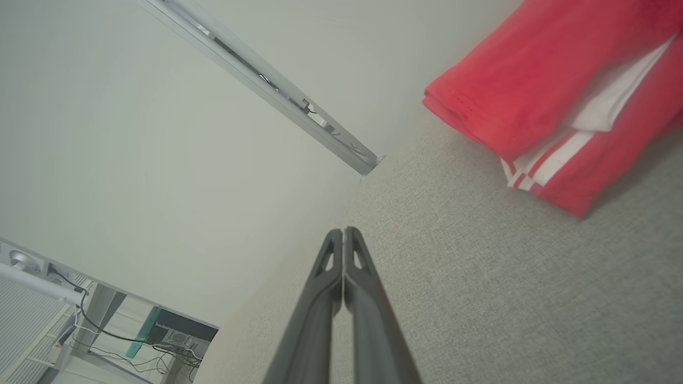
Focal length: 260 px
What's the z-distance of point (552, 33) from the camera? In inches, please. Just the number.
7
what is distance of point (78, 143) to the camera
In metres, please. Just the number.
0.65
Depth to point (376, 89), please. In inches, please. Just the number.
25
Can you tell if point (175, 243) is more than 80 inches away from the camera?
Nope
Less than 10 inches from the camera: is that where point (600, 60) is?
Yep
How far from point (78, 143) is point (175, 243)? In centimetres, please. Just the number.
38
